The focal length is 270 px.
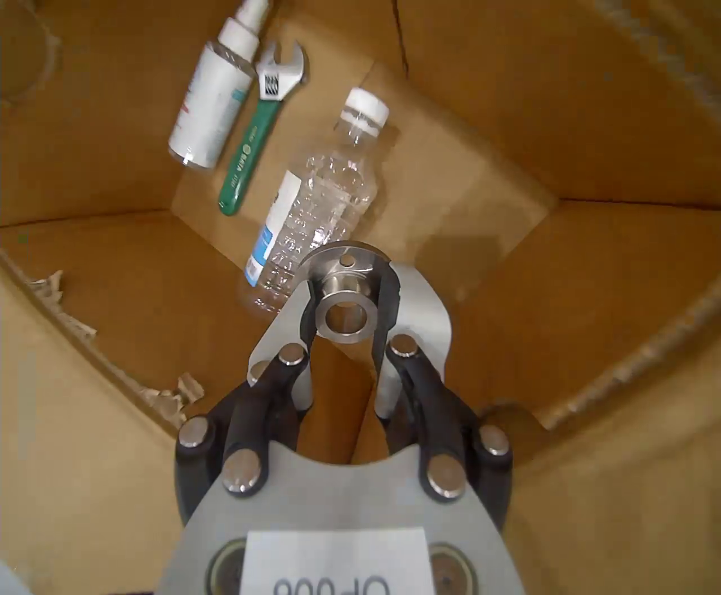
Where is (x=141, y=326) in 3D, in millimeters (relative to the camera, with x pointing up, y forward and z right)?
(-24, 177, -137)

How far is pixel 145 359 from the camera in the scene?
0.16m

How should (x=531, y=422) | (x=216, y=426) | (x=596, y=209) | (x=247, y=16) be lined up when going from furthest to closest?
1. (x=247, y=16)
2. (x=596, y=209)
3. (x=531, y=422)
4. (x=216, y=426)

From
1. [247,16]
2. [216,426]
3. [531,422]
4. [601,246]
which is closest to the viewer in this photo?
[216,426]

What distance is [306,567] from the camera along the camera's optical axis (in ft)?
0.14

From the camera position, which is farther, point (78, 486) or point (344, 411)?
point (344, 411)

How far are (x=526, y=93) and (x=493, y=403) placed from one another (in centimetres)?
13.2

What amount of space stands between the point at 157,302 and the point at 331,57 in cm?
22.6

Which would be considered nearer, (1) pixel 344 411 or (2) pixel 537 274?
(2) pixel 537 274

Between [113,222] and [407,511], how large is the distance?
0.29 metres

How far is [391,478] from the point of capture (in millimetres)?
58

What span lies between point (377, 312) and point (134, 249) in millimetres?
216

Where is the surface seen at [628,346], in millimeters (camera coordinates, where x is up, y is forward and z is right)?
(-18, 78, 88)

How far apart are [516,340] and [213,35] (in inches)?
11.91

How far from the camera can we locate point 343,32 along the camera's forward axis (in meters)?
0.18

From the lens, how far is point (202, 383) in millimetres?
173

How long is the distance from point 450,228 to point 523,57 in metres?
0.13

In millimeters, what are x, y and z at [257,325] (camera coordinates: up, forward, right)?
(-32, 237, -79)

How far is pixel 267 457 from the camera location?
61 millimetres

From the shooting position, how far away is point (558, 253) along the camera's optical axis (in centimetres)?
14.6

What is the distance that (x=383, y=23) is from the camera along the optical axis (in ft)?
0.43

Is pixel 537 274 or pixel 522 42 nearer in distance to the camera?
pixel 522 42

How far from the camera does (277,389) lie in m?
0.08
